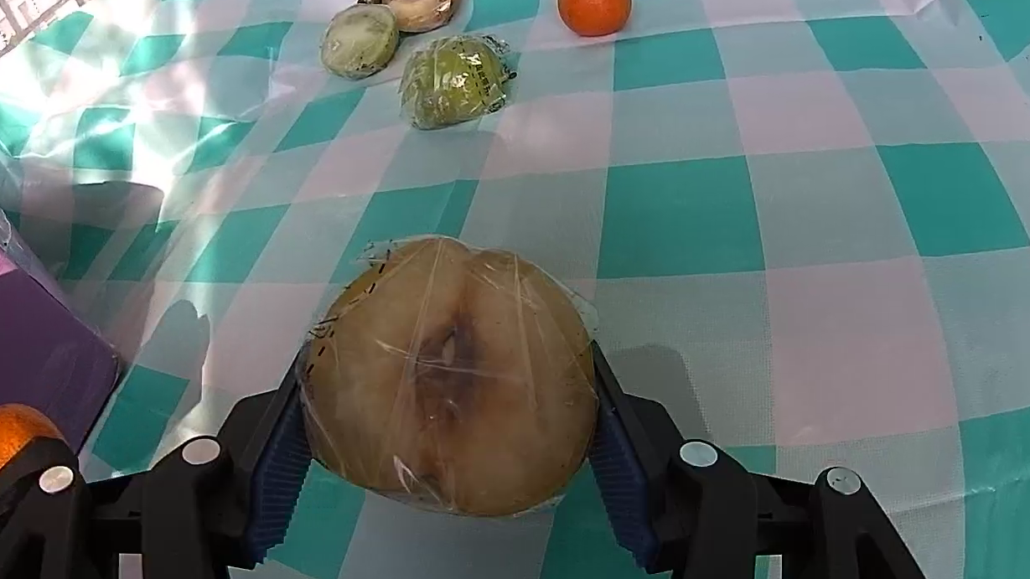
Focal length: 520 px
### From this view, does the wrapped green fruit located at column 458, row 80 appear wider than 3 cm?
Yes.

### i want the small tangerine located at column 594, row 2 where the wrapped green fruit located at column 458, row 80 is. how far left/right, up/down and forward/back in camera terms? Measure in cm.
Left by 7.8 cm / down by 5.3 cm / back by 1.1 cm.

